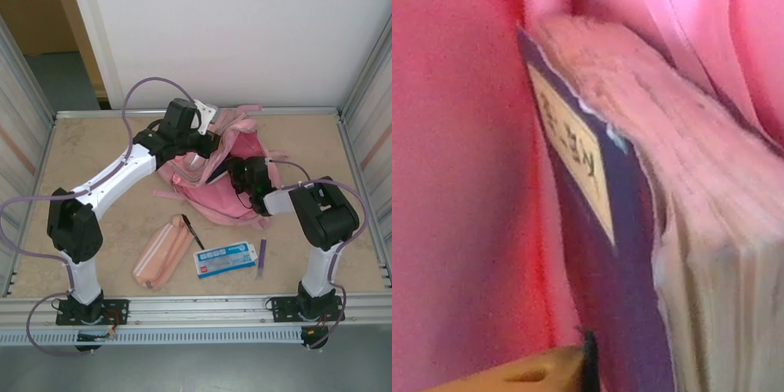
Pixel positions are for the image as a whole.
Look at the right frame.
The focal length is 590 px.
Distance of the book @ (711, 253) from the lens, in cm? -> It's roughly 6.1 centimeters from the lens.
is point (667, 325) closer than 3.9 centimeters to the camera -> no
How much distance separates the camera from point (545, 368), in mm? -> Close to 85 millimeters.
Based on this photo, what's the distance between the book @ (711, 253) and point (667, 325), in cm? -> About 1.1 centimeters, straight-line.
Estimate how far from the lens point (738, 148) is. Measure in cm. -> Point (738, 148) sits about 7.8 centimeters away.
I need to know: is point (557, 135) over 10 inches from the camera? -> no
